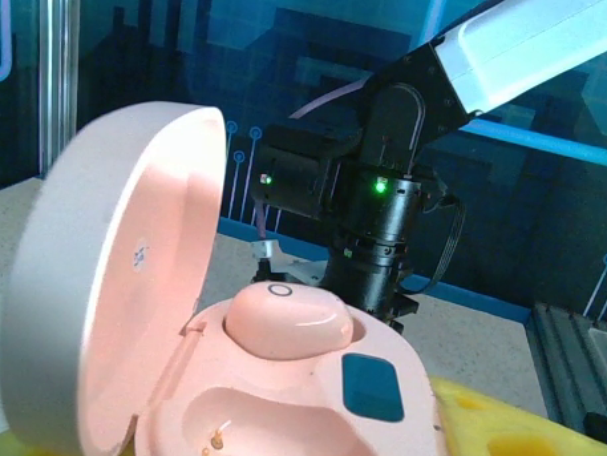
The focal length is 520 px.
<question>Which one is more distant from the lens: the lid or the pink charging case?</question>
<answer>It's the pink charging case.</answer>
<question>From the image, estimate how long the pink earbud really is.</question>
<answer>2.1 cm end to end.</answer>
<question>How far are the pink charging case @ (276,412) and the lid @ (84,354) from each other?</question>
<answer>About 3.0 cm, straight-line.</answer>
